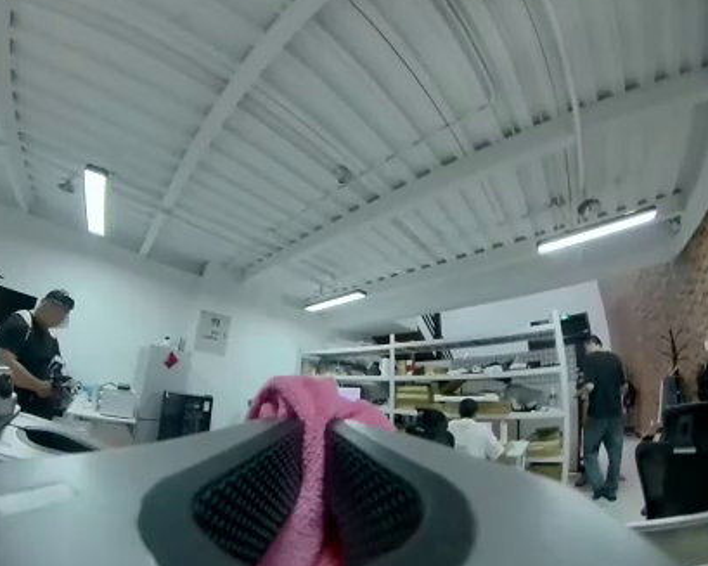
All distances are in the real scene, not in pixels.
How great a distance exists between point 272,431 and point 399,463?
0.151 feet

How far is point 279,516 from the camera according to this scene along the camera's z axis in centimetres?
7.6

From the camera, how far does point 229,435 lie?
0.077m

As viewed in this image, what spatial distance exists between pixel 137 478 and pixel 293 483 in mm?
62

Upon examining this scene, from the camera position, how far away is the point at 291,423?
0.317 feet

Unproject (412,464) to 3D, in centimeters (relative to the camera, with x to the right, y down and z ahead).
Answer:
(1.9, 5.5, 7.0)

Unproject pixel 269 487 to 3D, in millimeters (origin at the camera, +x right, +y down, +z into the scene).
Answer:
(-27, 71, 74)

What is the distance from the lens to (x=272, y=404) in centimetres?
10.9

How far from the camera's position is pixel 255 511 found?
0.065 meters

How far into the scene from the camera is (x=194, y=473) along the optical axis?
5.4cm

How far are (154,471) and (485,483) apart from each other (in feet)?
0.297

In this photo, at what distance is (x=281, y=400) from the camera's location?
0.107m

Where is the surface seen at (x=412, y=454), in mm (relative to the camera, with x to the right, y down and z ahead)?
(20, 55, 75)

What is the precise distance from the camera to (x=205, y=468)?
0.057 meters

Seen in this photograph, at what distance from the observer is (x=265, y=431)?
8.4 cm
